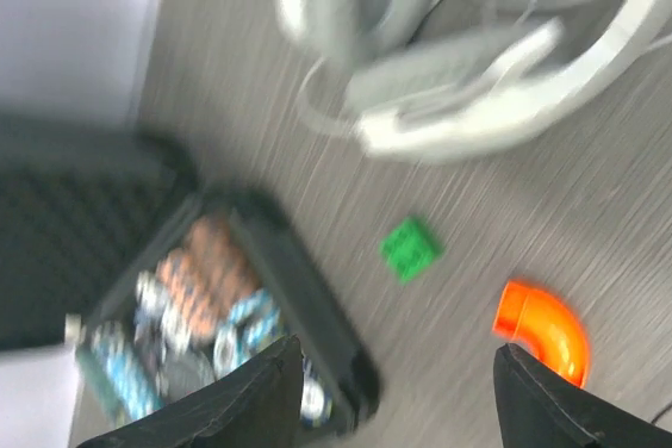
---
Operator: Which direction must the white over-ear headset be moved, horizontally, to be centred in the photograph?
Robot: Left.
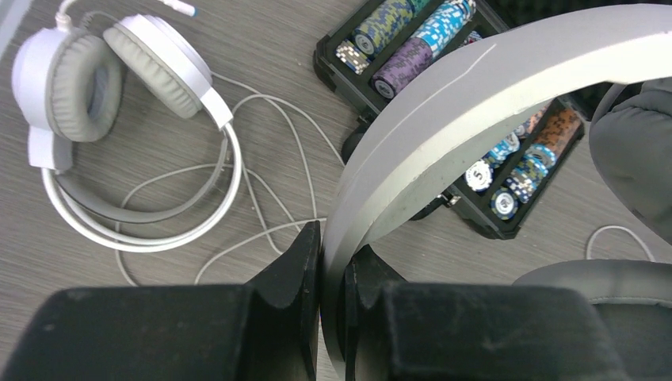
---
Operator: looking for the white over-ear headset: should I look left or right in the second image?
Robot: Left.
